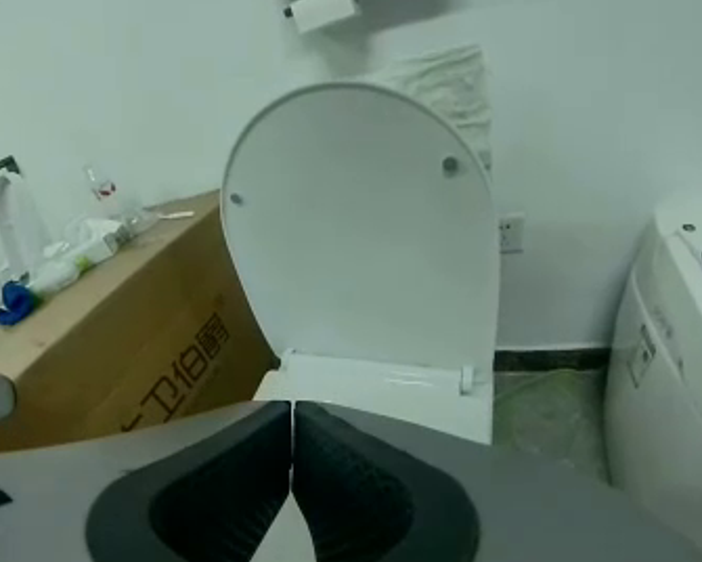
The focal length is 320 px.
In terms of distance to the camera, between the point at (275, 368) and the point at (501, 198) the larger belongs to the point at (275, 368).
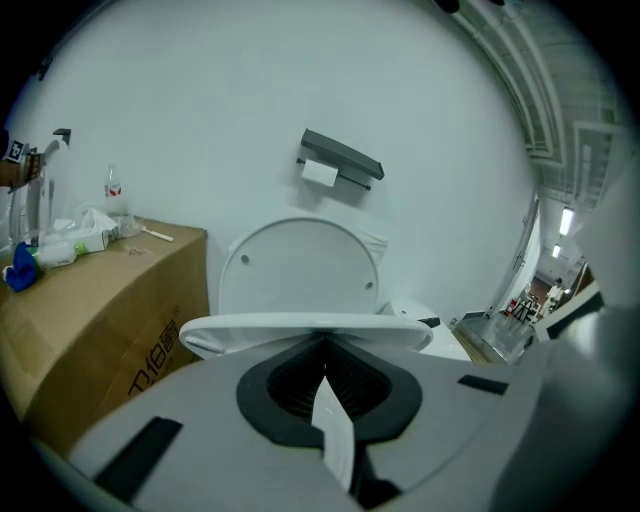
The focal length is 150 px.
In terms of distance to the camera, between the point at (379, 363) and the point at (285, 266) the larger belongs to the point at (285, 266).
